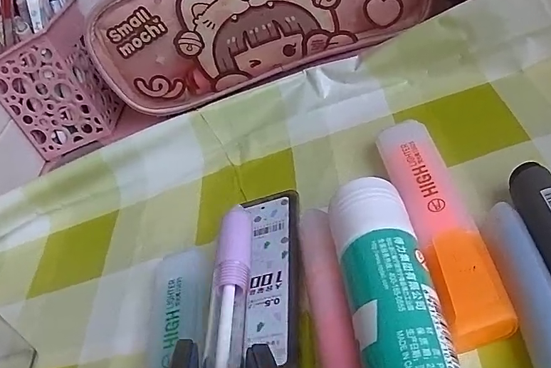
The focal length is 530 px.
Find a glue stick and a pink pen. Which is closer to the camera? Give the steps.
Glue stick: at (392, 307), depth ≈ 15.1 cm
Pink pen: at (328, 307), depth ≈ 17.8 cm
Compare the depths: 15.1 < 17.8
Closer: glue stick
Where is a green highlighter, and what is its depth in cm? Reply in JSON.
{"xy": [175, 314], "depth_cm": 21.3}
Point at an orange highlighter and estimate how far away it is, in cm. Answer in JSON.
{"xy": [449, 249], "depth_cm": 17.2}
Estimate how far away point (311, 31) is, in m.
0.313
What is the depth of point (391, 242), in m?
0.170
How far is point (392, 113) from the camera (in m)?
0.263
